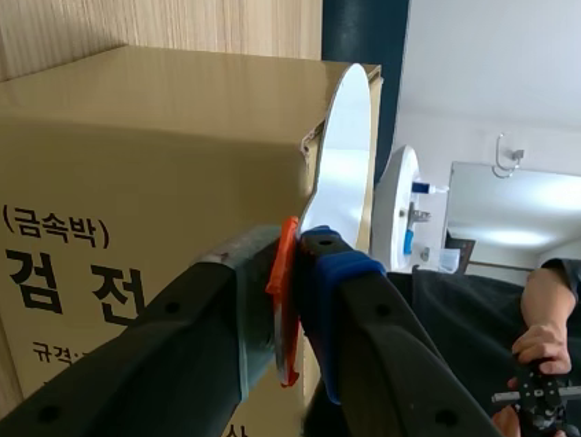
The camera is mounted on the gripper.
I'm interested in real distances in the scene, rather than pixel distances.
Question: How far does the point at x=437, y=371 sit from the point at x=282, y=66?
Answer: 14.7 centimeters

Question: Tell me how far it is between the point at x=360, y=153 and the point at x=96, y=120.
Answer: 7.7 centimeters

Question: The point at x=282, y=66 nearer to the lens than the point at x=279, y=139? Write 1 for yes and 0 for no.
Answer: 0

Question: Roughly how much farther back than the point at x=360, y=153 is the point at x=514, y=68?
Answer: 206.6 centimeters

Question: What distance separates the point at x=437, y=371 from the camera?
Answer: 6.7 centimeters

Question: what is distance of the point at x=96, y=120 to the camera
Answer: 13.5 centimeters

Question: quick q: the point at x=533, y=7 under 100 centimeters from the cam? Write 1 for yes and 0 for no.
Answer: 0

